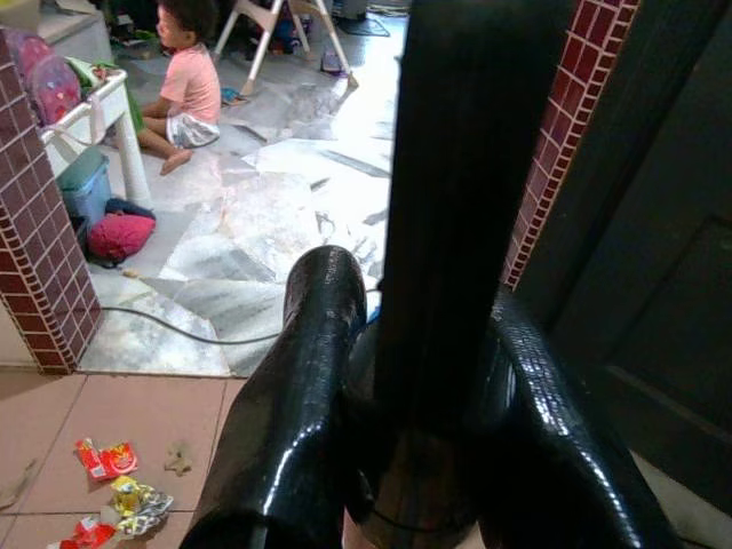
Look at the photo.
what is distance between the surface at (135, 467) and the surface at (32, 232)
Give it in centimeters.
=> 44.5
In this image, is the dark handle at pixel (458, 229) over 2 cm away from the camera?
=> yes
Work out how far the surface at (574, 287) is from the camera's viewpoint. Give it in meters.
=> 0.900
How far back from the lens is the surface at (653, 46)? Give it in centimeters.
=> 61.5
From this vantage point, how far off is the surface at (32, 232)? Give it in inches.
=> 31.3
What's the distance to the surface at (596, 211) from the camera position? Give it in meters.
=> 0.795
